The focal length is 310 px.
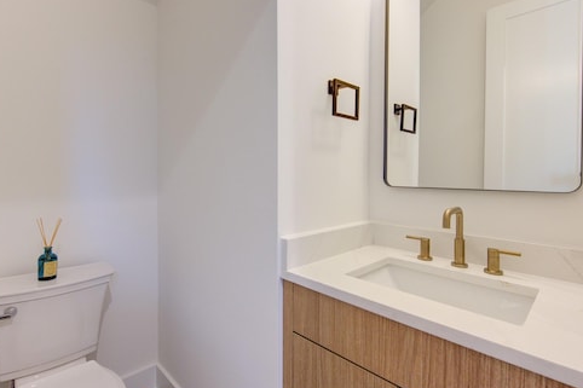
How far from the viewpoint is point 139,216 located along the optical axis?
5.51 feet

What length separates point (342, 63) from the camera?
124 cm

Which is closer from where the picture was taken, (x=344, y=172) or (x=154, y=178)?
(x=344, y=172)

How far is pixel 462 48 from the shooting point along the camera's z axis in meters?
1.19

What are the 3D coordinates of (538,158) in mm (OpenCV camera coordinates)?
(789, -118, 1052)

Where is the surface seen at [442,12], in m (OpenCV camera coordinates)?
(0.59, -0.72, 1.22)

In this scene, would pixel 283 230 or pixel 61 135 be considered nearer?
pixel 283 230

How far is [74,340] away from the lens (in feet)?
4.27

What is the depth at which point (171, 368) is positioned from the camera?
1671mm

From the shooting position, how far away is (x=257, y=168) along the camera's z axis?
1.08m

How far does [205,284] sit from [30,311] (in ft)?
2.16

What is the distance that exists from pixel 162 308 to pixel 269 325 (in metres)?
0.92

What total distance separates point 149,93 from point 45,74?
1.53 ft

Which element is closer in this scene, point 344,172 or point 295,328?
point 295,328

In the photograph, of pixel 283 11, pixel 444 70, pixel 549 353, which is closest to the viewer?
pixel 549 353

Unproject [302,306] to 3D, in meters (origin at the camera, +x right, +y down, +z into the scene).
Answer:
(0.03, 0.35, 1.01)

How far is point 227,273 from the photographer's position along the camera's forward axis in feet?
4.09

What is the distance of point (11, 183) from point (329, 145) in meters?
1.35

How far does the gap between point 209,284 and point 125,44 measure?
1300 mm

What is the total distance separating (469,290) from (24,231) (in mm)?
1762

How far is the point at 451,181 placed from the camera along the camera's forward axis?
4.03 feet

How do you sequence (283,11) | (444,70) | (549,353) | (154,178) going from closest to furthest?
(549,353)
(283,11)
(444,70)
(154,178)

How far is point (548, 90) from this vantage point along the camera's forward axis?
1023 mm
